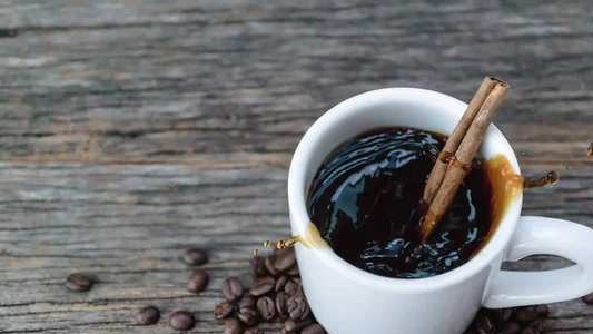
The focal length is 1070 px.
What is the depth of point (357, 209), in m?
0.381
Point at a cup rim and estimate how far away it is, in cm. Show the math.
Pixel: (365, 275)
Endpoints: (300, 141), (501, 251)
Apparent span = sqrt((501 - 300)^2 + (251 - 141)^2) = 229 px
Real span: about 7.7 cm
Distance = focal length * real span / apparent span = 1070 * 7.7 / 229 = 36.0 cm
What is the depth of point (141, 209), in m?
0.460
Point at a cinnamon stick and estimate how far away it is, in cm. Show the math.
Pixel: (463, 158)
Endpoints: (421, 241), (502, 80)
Apparent span = sqrt((502 - 421)^2 + (241 - 80)^2) = 180 px
Real span: about 6.1 cm
Distance = focal length * real span / apparent span = 1070 * 6.1 / 180 = 36.3 cm
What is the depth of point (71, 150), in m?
0.480
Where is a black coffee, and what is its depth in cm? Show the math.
Pixel: (389, 204)
Endpoints: (316, 177), (485, 235)
Apparent span = sqrt((485 - 316)^2 + (235 - 177)^2) = 179 px
Real span: about 6.4 cm
Distance = focal length * real span / apparent span = 1070 * 6.4 / 179 = 38.3 cm
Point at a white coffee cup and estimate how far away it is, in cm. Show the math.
Pixel: (446, 293)
Endpoints: (288, 193), (582, 295)
Apparent span = sqrt((582 - 288)^2 + (295 - 193)^2) = 311 px
Real span: about 10.9 cm
Distance = focal length * real span / apparent span = 1070 * 10.9 / 311 = 37.5 cm
